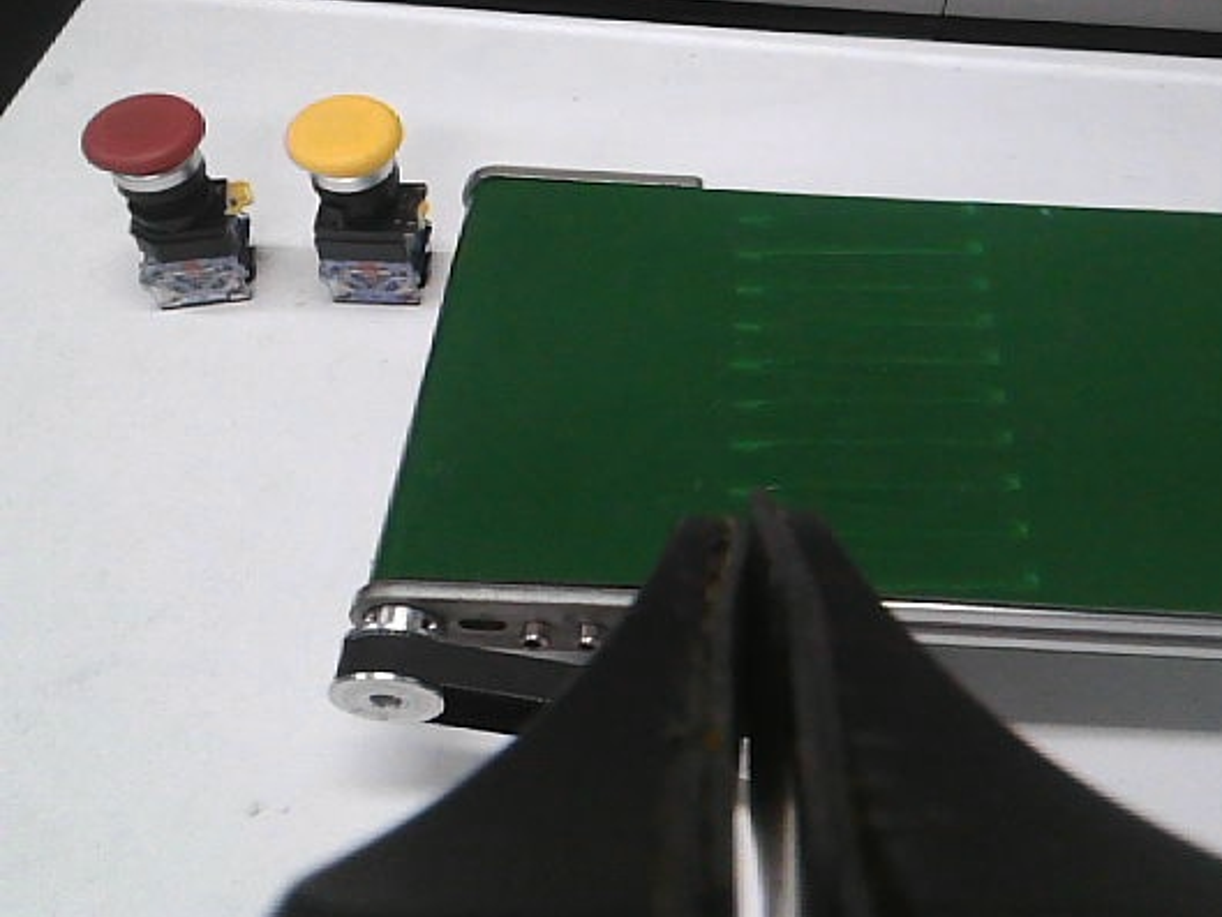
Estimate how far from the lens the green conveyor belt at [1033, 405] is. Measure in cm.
Roughly 33.4 cm.

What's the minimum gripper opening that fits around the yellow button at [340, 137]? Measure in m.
Probably around 0.037 m.

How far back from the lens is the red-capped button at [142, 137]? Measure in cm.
The depth is 37.7 cm.

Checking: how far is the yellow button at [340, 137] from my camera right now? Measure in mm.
Roughly 383 mm.

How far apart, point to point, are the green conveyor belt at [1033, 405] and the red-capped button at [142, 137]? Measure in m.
0.300 m

